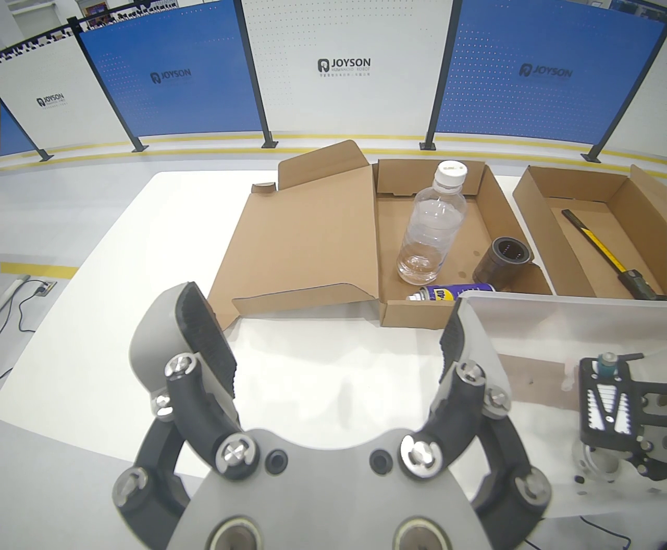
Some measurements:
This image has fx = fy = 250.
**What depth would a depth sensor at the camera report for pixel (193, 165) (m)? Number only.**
2.25

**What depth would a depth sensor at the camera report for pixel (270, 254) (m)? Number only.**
0.42

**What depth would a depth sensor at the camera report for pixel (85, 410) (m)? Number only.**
0.31

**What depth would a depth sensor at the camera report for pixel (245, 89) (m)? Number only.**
2.05

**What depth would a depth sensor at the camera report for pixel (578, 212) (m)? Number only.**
0.46

